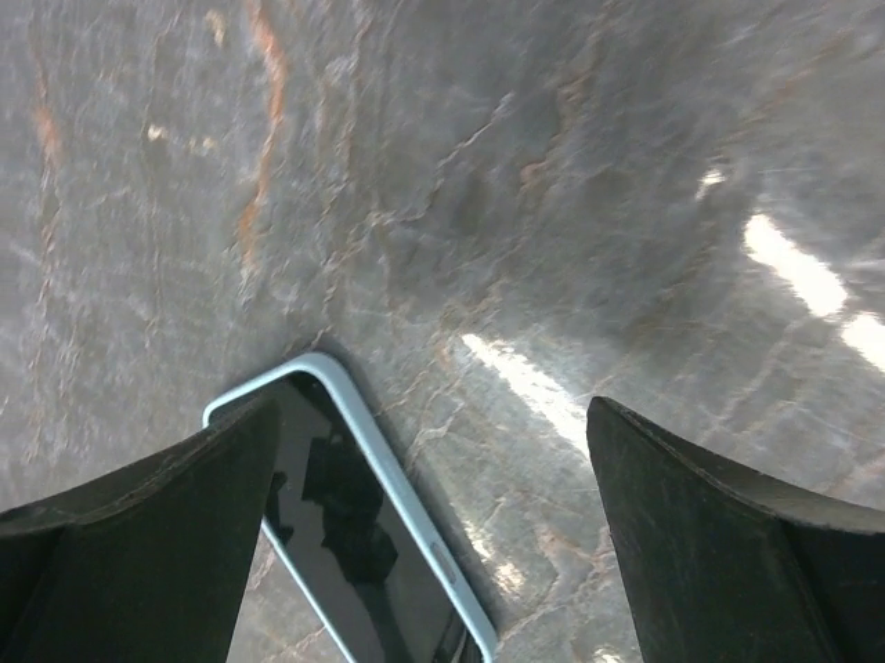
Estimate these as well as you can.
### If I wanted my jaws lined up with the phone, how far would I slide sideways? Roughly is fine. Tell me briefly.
Estimate: 3cm left.

